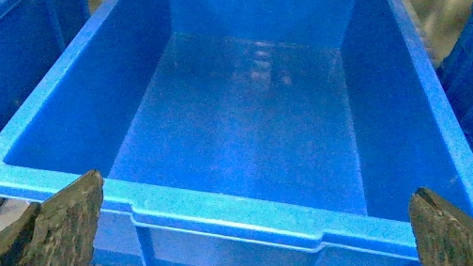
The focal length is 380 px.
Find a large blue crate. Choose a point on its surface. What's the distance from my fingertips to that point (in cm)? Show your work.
Where the fingertips would meet: at (253, 187), depth: about 10.2 cm
Large blue crate: at (251, 95), depth: about 59.2 cm
Forward = object depth - fingertip depth = 59.2 - 10.2 = 49.0 cm
Right of the fingertips: about 4.1 cm
Down from the fingertips: about -4.2 cm
Distance = sqrt(forward^2 + right^2 + down^2) = sqrt(49.0^2 + 4.1^2 + (-4.2)^2) = 49.4 cm
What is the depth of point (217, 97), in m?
0.586
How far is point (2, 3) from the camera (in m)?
0.428
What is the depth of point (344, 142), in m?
0.516
